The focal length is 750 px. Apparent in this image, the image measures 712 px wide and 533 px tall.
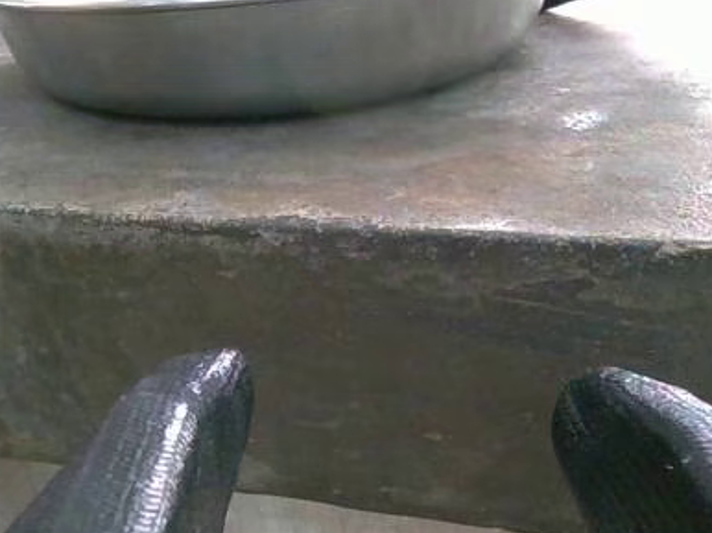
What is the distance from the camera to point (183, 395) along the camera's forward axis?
0.08 m

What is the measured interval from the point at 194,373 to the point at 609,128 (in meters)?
0.13

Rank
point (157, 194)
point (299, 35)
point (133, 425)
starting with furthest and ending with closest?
1. point (299, 35)
2. point (157, 194)
3. point (133, 425)

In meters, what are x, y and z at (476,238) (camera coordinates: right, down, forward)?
(0.021, -0.005, 0.134)

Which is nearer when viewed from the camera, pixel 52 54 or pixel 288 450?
pixel 288 450

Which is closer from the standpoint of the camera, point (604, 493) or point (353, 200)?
point (604, 493)

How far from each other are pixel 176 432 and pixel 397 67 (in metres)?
0.14

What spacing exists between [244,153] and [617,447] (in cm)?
11.7

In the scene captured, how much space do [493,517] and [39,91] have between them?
187 millimetres

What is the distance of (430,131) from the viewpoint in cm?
18.1

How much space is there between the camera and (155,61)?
0.18 metres

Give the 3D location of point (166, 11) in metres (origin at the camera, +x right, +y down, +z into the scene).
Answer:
(-0.041, -0.055, 0.168)

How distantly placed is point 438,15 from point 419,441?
0.10 metres

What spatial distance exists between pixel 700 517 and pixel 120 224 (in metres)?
0.12

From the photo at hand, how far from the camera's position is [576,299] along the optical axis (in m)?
0.13

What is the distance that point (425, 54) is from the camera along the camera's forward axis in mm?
195

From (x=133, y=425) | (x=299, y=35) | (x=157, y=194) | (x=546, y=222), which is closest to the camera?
(x=133, y=425)

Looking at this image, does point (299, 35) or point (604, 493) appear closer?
point (604, 493)

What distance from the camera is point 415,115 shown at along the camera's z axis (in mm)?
193

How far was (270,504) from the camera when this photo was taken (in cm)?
21.2

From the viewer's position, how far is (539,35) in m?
0.26

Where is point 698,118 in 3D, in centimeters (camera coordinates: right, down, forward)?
(8.1, -3.5, 17.9)

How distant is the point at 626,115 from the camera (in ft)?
0.61
